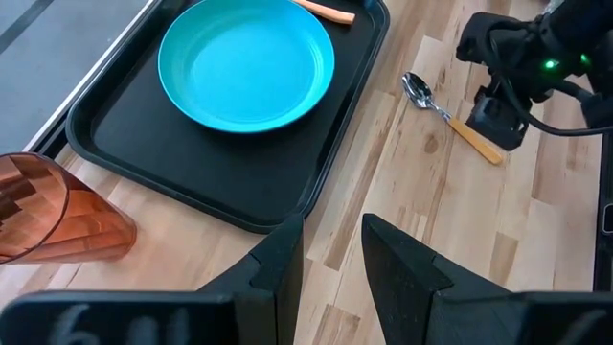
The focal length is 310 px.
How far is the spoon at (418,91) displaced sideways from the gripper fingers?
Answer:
Right: 15.9 centimeters
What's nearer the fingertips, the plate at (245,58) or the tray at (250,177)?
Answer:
The tray
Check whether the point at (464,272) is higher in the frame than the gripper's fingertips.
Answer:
No
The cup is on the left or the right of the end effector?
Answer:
Left
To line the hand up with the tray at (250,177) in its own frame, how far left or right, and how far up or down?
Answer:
Left: 9.1 centimeters, down: 9.2 centimeters
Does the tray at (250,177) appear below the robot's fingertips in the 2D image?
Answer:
No
